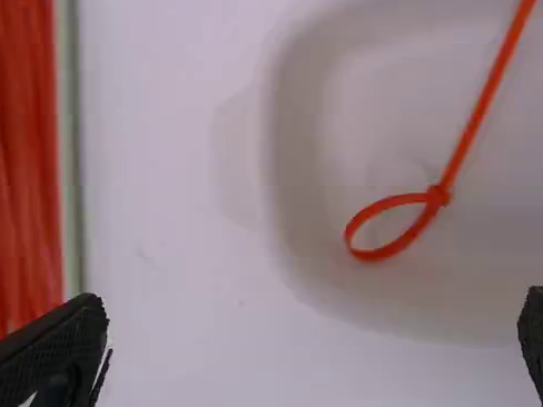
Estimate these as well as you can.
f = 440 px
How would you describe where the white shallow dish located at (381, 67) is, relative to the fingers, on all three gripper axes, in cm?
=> 3.2 cm to the right; 1.9 cm up; 14.0 cm forward
